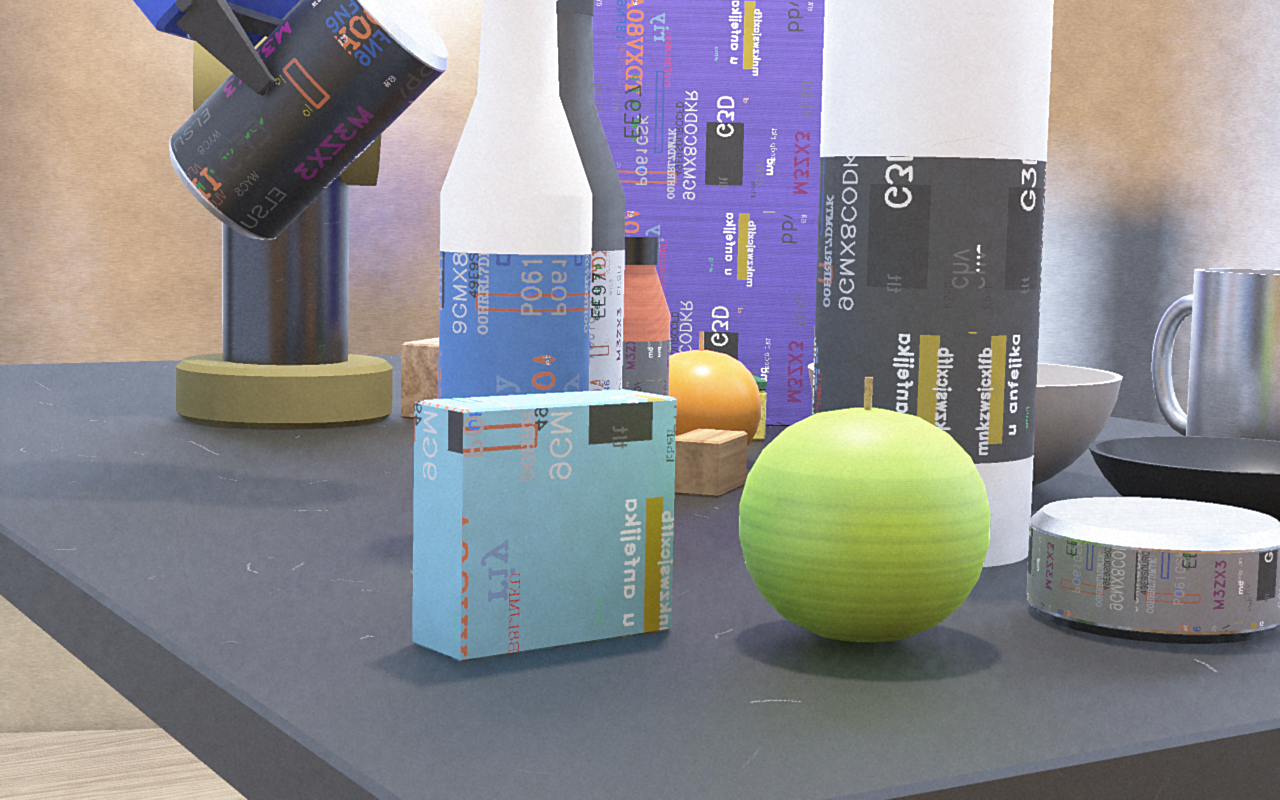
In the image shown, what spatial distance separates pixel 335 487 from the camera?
0.89 meters

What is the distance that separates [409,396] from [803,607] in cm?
61.9

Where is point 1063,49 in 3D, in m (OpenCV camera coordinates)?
(0.775, -0.641, 3.473)

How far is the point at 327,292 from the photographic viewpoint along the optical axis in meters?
1.13

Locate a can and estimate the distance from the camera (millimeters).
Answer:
[1155,569], 599 millimeters

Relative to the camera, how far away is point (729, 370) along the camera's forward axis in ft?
3.18

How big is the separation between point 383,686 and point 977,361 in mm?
287

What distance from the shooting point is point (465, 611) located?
1.832 feet

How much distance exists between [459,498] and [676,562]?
182 mm

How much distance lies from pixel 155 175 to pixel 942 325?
267.4 centimetres

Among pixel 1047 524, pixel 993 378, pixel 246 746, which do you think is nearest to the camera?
pixel 246 746

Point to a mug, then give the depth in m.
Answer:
(1225, 356), 0.908 m

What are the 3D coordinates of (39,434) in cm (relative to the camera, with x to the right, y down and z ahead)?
(-33.3, 1.9, 105.2)

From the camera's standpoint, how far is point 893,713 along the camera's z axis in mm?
514

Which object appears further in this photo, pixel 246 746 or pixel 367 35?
pixel 367 35

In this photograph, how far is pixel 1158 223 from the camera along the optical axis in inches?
139.55

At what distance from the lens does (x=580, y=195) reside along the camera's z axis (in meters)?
0.74

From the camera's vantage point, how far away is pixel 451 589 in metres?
0.56

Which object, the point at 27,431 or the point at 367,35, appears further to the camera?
the point at 27,431
